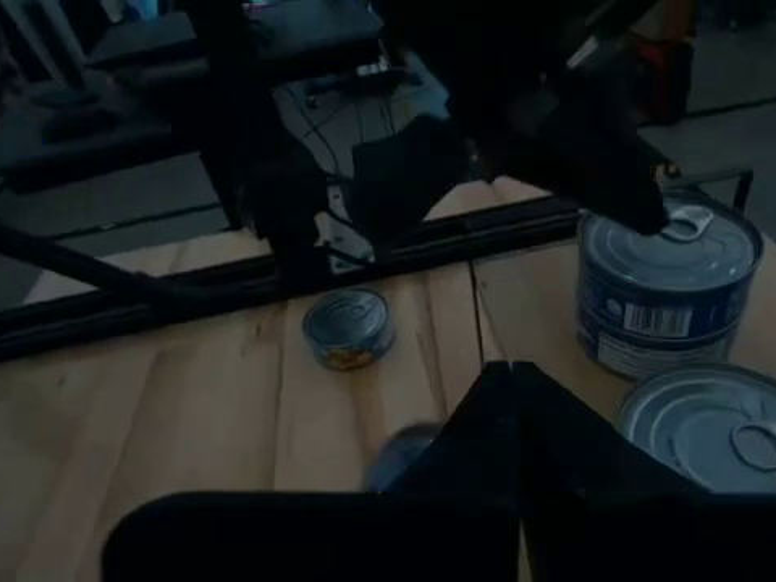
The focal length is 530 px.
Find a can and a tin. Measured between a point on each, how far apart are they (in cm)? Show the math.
Can: at (712, 417), depth ≈ 21.1 cm
Tin: at (350, 332), depth ≈ 49.6 cm
Gap across the image ≈ 20.6 cm
Depth gap = 49.6 − 21.1 = 28.5 cm
Distance = √(gap across the image² + depth gap²) = √(20.6² + 28.5²) = 35.2 cm
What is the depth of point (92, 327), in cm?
57.0
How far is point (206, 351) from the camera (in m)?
0.540
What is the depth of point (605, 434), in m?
0.073
